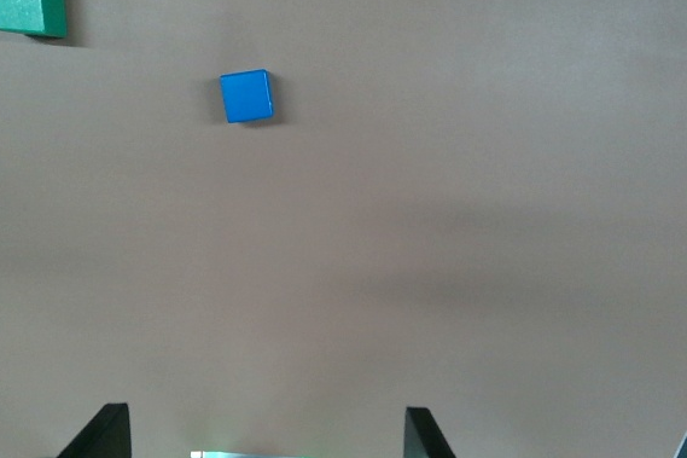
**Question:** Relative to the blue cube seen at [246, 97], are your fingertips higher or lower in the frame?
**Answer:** The fingertips are lower in the frame.

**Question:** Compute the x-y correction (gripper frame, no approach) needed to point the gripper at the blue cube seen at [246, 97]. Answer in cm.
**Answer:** The gripper should go 5 centimetres to the left and 18 centimetres up.

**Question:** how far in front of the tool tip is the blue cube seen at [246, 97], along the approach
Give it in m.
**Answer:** Looks like 0.36 metres.

